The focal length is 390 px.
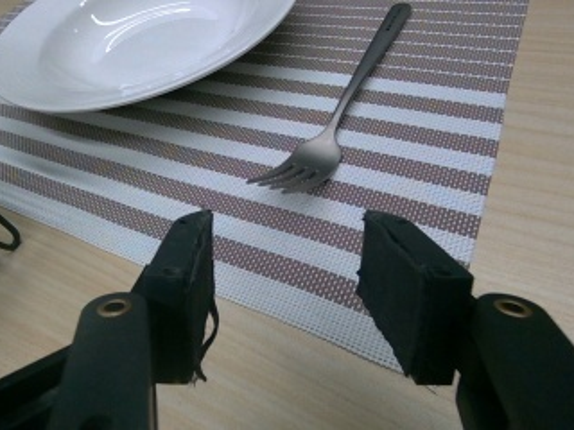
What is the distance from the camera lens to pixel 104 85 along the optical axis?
0.247 metres

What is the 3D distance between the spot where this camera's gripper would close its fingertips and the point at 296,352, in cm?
5.0

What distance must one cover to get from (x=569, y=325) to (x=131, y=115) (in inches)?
9.25

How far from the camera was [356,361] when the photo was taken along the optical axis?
0.135 meters

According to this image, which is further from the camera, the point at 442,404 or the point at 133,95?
the point at 133,95

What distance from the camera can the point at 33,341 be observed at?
153mm

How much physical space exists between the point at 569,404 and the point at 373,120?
17.0 cm

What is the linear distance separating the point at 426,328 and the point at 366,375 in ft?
0.221

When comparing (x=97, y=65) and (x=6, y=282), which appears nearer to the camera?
(x=6, y=282)

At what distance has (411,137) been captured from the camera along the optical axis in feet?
0.637

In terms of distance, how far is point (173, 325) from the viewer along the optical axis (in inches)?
2.79

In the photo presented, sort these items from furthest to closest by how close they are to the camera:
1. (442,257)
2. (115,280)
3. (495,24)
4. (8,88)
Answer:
(495,24) → (8,88) → (115,280) → (442,257)

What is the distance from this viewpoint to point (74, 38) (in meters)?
0.275

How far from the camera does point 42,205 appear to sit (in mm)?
199

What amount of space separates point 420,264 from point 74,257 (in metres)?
0.162

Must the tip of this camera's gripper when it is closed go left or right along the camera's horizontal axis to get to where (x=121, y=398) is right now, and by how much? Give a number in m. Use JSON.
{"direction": "left", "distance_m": 0.020}

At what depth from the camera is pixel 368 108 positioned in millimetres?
210

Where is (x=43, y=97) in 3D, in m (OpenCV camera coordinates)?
(-0.134, -0.065, 0.204)

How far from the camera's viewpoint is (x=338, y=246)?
0.533ft

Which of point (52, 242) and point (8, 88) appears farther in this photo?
point (8, 88)

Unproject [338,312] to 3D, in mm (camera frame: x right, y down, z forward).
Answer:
(19, 36, 146)

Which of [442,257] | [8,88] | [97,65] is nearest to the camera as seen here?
[442,257]

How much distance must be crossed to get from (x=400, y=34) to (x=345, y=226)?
0.485ft

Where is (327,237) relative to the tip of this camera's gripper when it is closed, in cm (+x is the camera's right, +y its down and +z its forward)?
(1.7, 0.3, 5.3)

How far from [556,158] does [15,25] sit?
0.339 m

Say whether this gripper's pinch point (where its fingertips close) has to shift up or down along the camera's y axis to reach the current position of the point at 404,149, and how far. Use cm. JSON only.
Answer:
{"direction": "up", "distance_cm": 3.7}

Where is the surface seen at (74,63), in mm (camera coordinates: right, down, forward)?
(-150, -107, 262)
